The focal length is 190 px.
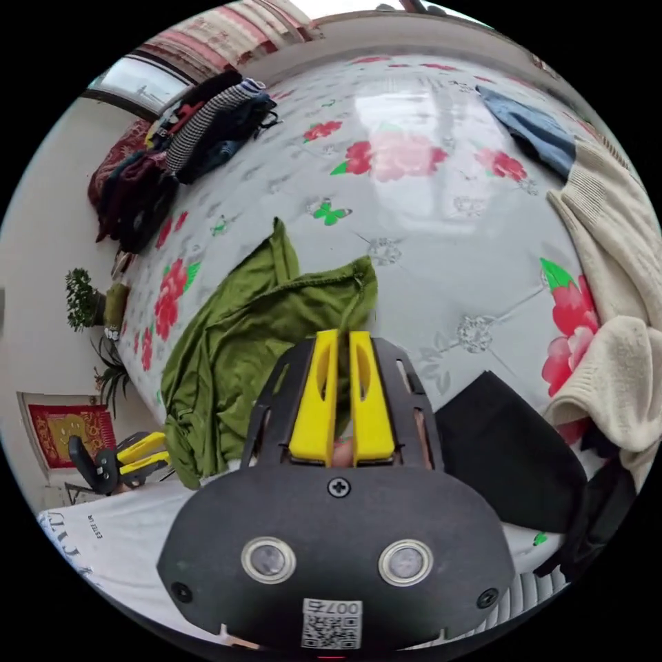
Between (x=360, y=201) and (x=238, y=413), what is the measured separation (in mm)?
396

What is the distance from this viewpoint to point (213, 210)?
1.395 feet

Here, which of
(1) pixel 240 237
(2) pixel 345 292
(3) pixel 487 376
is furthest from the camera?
(1) pixel 240 237

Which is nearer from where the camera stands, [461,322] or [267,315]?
[461,322]

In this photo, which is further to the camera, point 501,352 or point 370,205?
point 370,205

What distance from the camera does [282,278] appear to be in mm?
283

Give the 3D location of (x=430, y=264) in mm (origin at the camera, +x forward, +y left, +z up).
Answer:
(214, -121, 93)

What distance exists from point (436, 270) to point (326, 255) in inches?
6.04

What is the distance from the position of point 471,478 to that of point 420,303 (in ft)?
0.717

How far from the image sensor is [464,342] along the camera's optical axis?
0.193m

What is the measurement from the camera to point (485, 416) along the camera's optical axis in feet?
0.536

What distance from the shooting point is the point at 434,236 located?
213 millimetres

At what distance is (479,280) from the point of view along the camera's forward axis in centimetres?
19.0

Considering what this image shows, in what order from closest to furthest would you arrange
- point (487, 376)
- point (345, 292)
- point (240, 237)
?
point (487, 376), point (345, 292), point (240, 237)

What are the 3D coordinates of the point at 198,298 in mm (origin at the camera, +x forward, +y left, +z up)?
(384, 316, 96)

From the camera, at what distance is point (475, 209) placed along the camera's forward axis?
0.192 metres

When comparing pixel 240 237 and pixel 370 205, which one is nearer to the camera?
pixel 370 205

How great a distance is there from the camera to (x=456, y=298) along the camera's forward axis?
0.658 ft

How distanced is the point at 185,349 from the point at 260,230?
299 millimetres

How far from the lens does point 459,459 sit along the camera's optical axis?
0.166 meters

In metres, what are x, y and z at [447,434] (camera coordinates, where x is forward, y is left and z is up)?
(0.178, -0.126, -0.105)

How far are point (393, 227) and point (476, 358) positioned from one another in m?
0.201

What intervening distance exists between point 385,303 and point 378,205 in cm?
15.7
